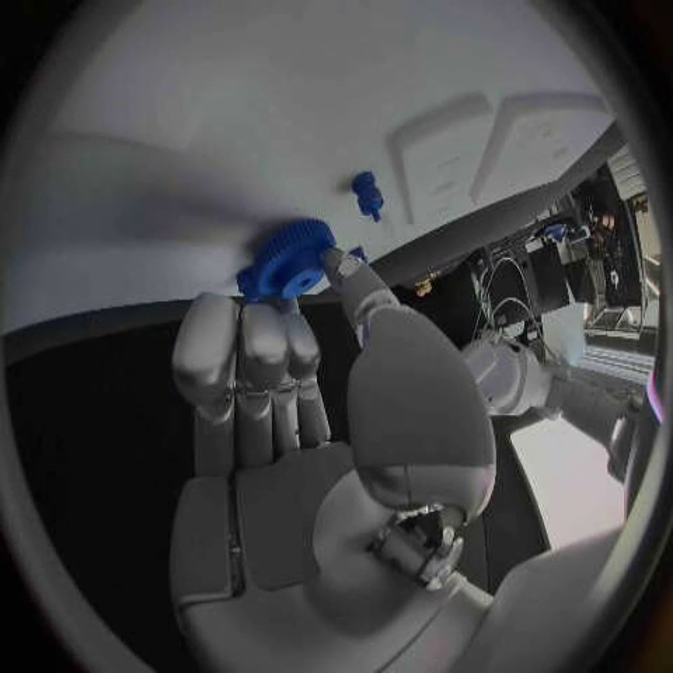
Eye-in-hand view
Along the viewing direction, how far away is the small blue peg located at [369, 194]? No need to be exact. Depth: 9 centimeters.
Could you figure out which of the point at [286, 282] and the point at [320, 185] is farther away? I'd go with the point at [286, 282].
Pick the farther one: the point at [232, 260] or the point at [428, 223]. I think the point at [428, 223].
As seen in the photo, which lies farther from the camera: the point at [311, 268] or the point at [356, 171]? The point at [311, 268], by depth.
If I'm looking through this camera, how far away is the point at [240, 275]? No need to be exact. It's about 13 centimeters away.
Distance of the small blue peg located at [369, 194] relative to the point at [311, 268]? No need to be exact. Best guess: 5 centimeters.
